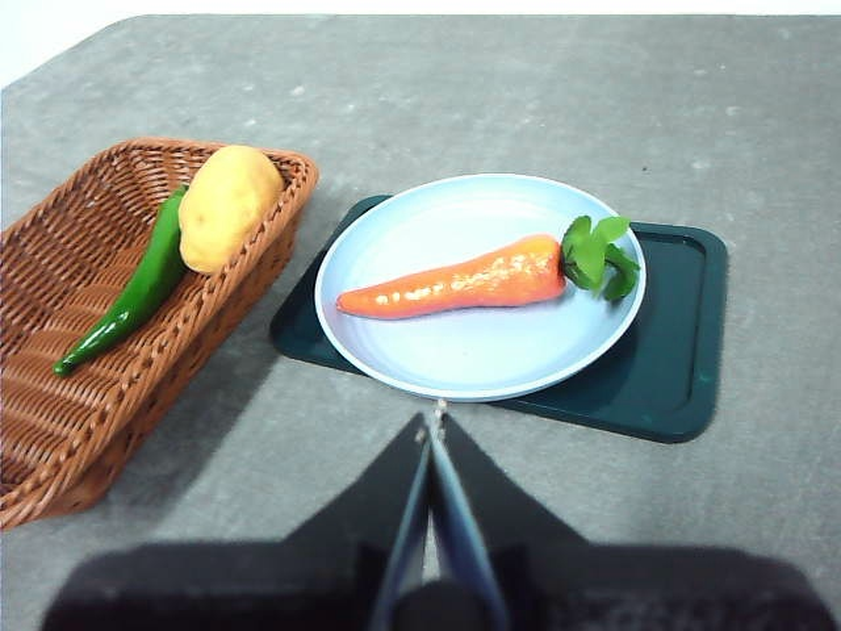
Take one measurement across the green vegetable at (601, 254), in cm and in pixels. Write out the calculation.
True size ≈ 3.5 cm
Edge pixels: (601, 220), (601, 287)
Apparent size = 287 − 220 = 67 px
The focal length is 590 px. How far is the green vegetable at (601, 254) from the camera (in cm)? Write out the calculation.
Distance from the camera = focal length × true size / apparent size = 590 × 3.5 / 67 = 30.8 cm
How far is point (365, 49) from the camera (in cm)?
66.7
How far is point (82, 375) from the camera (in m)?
0.372
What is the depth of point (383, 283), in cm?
38.4
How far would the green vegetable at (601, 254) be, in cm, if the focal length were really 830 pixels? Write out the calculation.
Distance from the camera = focal length × true size / apparent size = 830 × 3.5 / 67 = 43.4 cm
